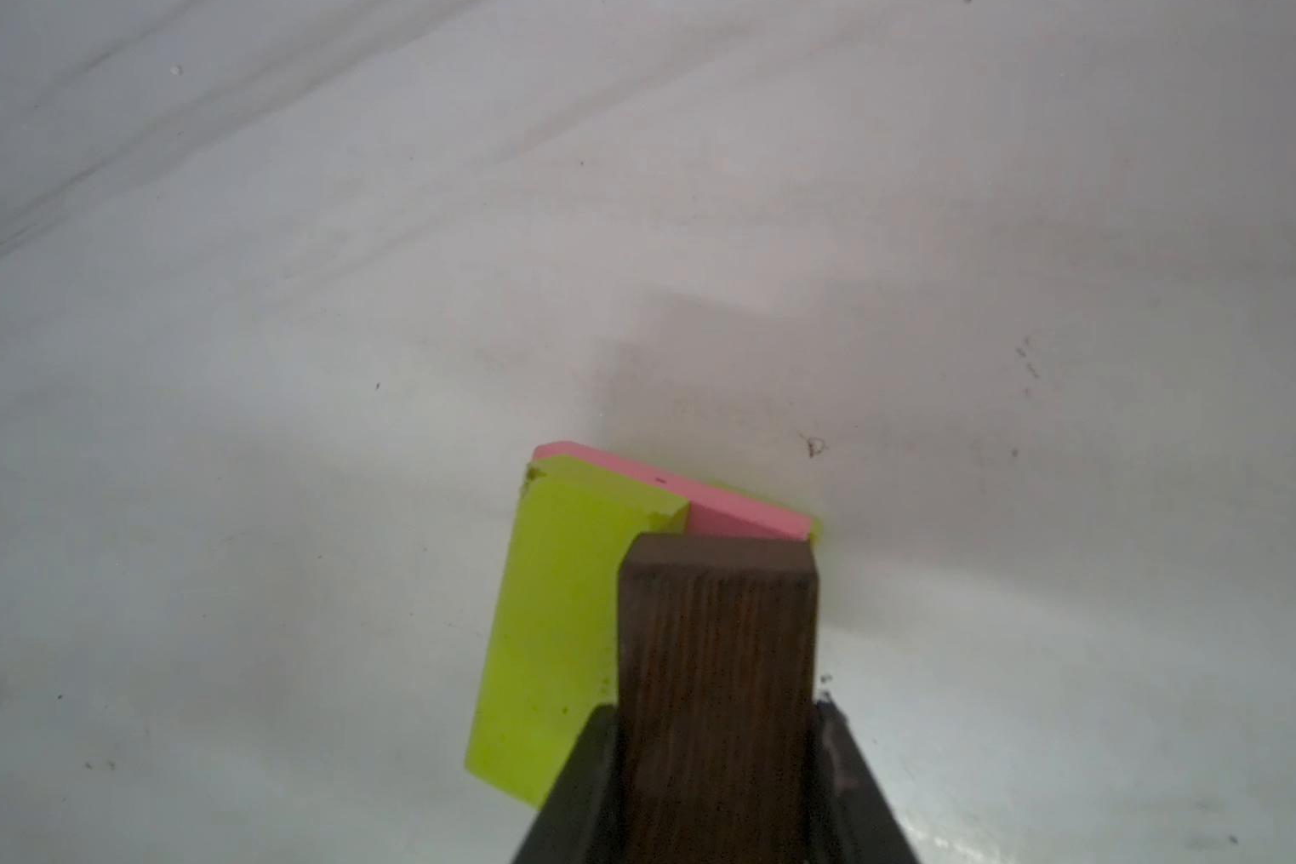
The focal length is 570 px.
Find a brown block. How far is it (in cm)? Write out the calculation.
Location: (720, 601)
Edge pixels: (621, 736), (805, 745)
Apparent span = sqrt((805 - 621)**2 + (745 - 736)**2) = 184 px
True span ~ 2.7 cm
Distance = focal length * true span / apparent span = 570 * 2.7 / 184 = 8.4 cm
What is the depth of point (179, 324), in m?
0.193
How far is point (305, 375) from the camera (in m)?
0.178
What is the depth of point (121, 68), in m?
0.197
